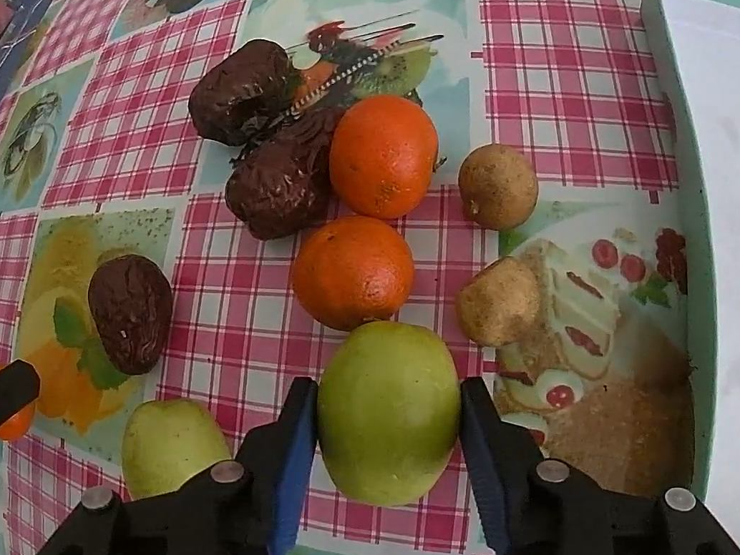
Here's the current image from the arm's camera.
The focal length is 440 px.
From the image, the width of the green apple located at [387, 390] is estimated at 34 mm.
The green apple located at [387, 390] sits 100 mm from the camera.
